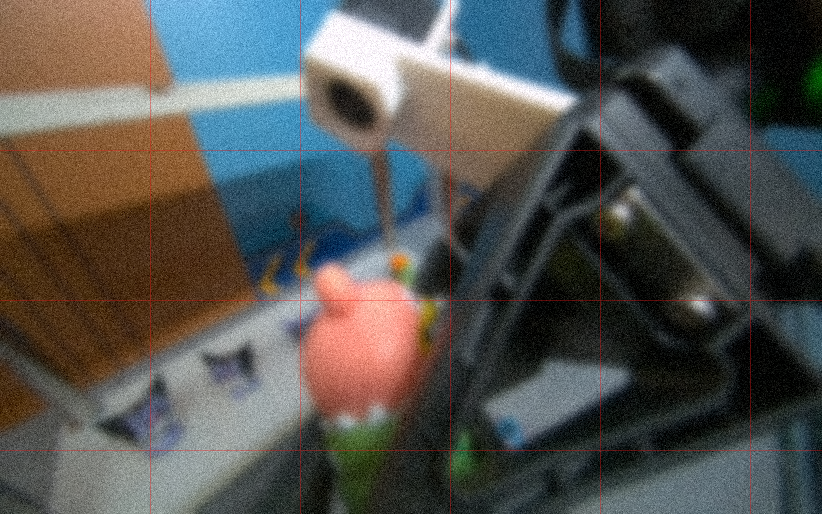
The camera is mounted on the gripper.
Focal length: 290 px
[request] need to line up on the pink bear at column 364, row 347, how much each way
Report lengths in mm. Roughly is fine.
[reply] Slide 8 millimetres to the left and 38 millimetres up.
